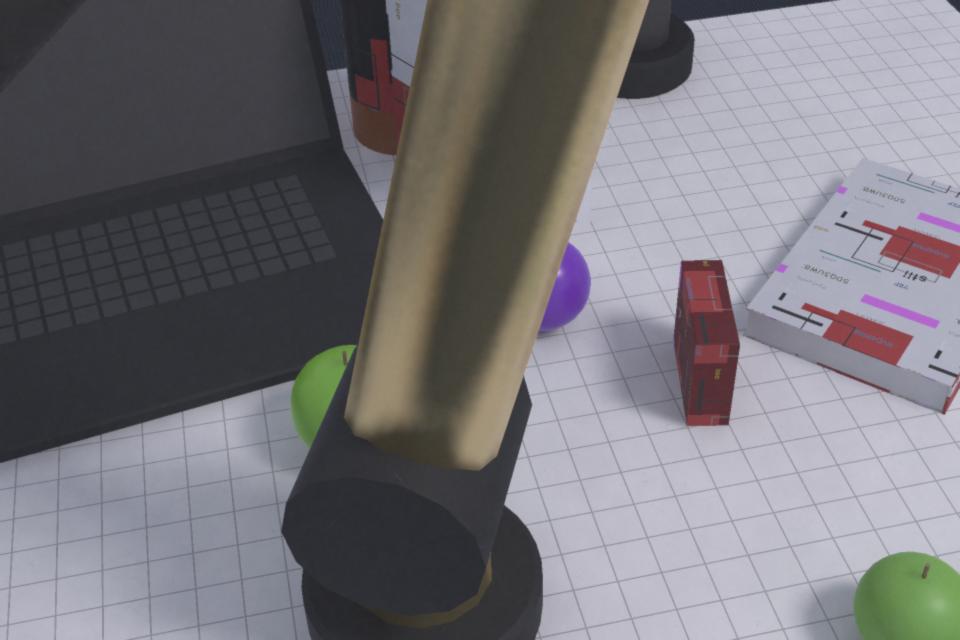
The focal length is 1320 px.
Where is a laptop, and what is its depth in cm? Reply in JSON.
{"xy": [171, 216], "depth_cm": 99.9}
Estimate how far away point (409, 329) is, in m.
0.548
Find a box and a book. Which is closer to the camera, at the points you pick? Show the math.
Box: at (705, 343), depth ~ 79.2 cm
Book: at (874, 287), depth ~ 89.7 cm
Depths: 79.2 < 89.7
Closer to the camera: box
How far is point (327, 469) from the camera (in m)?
0.605
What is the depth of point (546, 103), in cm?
46.2
